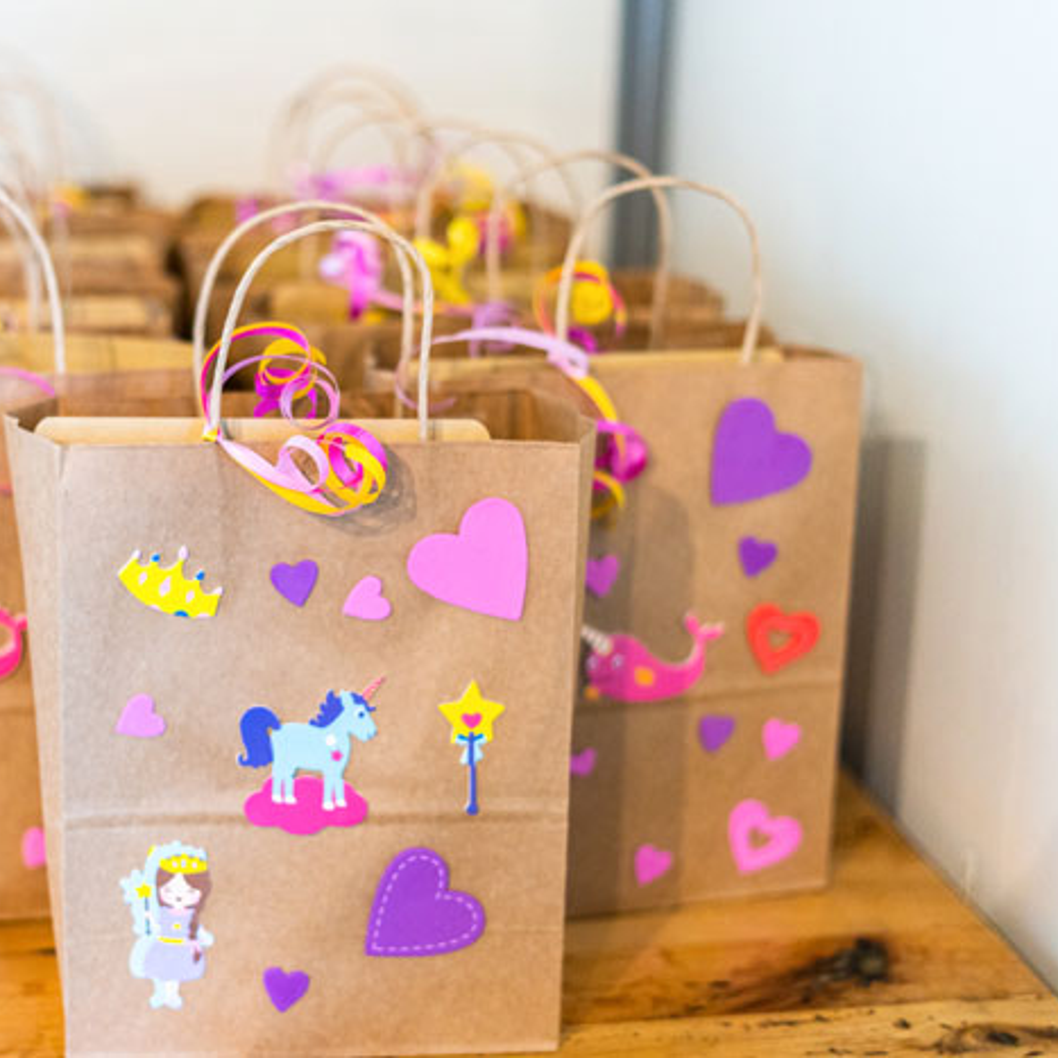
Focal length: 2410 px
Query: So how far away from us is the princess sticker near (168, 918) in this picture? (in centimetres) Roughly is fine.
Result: The camera is 99 centimeters from the princess sticker near (168, 918).
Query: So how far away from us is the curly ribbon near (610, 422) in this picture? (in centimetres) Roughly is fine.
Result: The camera is 106 centimeters from the curly ribbon near (610, 422).
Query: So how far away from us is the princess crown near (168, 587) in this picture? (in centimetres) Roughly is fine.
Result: The camera is 96 centimeters from the princess crown near (168, 587).
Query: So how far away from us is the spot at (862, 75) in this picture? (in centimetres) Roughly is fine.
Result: The camera is 123 centimeters from the spot at (862, 75).
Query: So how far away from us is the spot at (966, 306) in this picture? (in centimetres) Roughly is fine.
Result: The camera is 112 centimeters from the spot at (966, 306).
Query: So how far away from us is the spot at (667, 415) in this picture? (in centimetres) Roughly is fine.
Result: The camera is 107 centimeters from the spot at (667, 415).
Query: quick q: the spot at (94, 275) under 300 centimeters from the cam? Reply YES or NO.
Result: YES
